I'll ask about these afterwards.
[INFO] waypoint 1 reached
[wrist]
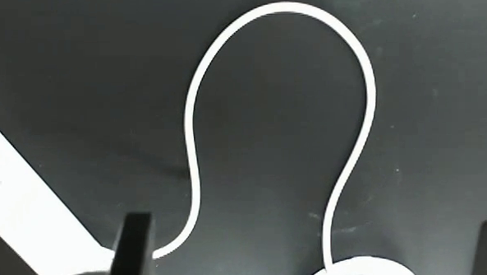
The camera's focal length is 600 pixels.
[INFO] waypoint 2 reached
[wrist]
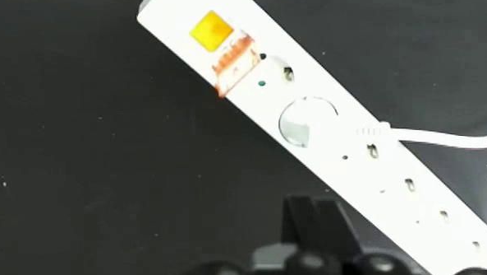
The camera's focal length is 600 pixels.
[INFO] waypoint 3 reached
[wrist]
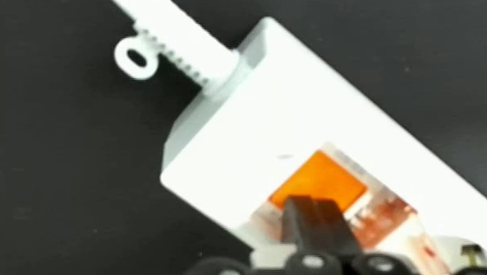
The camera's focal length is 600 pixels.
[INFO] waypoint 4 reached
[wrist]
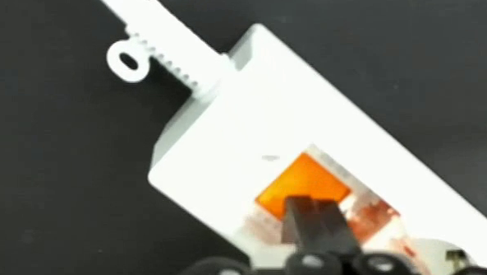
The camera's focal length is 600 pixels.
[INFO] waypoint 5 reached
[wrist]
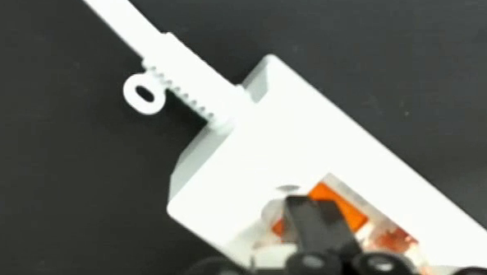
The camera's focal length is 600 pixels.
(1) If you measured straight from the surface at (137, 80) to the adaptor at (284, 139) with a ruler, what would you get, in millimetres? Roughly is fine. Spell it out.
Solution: Forty-eight millimetres
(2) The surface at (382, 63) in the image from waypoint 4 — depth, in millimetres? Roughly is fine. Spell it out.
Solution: One hundred ninety-seven millimetres
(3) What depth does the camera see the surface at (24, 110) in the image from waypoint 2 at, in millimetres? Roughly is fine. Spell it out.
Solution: Four hundred thirty-two millimetres
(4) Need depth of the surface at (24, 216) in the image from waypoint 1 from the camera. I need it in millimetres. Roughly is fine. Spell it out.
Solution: Five hundred twenty-four millimetres
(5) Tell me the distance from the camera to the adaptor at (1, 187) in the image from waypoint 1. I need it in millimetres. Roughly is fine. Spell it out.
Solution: Five hundred six millimetres
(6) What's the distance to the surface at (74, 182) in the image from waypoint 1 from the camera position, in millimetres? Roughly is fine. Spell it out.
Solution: Five hundred fifty-one millimetres
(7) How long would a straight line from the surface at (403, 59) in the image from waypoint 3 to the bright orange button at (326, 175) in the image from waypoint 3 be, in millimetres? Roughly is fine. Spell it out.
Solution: Fifty millimetres
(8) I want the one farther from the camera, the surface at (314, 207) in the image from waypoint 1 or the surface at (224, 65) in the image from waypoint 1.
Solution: The surface at (314, 207) in the image from waypoint 1
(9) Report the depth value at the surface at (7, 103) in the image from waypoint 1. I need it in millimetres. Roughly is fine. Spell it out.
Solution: Five hundred six millimetres
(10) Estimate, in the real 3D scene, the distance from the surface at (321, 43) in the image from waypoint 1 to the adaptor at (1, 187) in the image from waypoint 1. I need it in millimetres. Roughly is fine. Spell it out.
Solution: Two hundred ninety-seven millimetres
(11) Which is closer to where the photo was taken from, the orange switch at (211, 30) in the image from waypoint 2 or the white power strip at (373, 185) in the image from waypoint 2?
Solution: The orange switch
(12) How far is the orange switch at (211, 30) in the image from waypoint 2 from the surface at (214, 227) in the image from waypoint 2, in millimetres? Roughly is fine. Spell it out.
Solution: One hundred eighty-five millimetres
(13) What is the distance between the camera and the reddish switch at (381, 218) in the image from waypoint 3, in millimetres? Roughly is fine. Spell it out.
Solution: One hundred seventy-four millimetres
